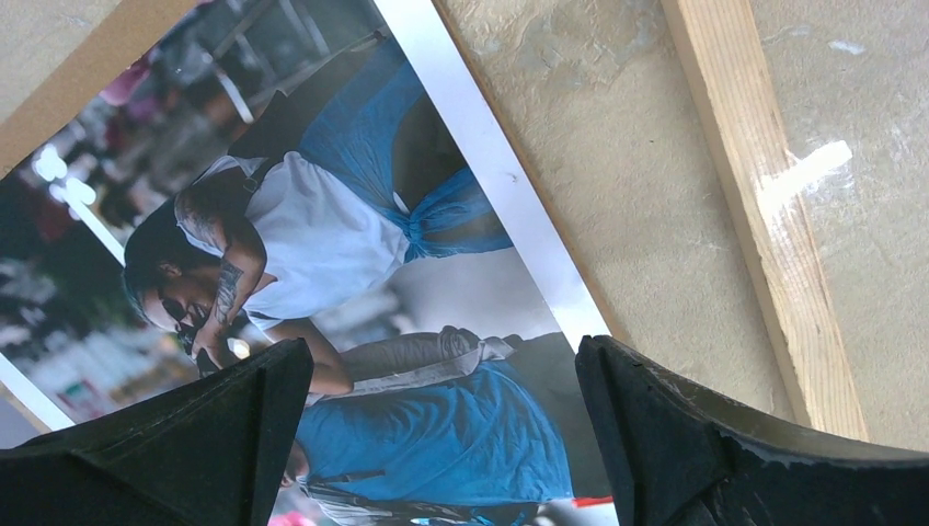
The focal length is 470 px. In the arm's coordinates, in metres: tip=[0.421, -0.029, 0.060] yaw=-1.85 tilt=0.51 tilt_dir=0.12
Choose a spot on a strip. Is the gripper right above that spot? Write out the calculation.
Strip: pixel (714, 32)
Spot straight below the gripper: (472, 296)
Gap right in the picture ≈ 0.073 m
Gap up in the picture ≈ 0.093 m
Picture right, in the arm's axes = (cos(yaw), sin(yaw)) = (cos(-1.85), sin(-1.85)) = (-0.276, -0.961)
Picture up, in the arm's axes = (-sin(yaw), cos(yaw)) = (0.961, -0.276)
Move = gap right · picture right + gap up · picture up = 0.073 · (-0.276, -0.961) + 0.093 · (0.961, -0.276) = (0.069, -0.096) m
Goal = tip + move = (0.421, -0.029) + (0.069, -0.096) = (0.490, -0.125) m
Length of the move = √(0.069² + (-0.096)²) = 0.118 m
Lined up (within 0.02 m)? 0.118 ≥ 0.02, so no
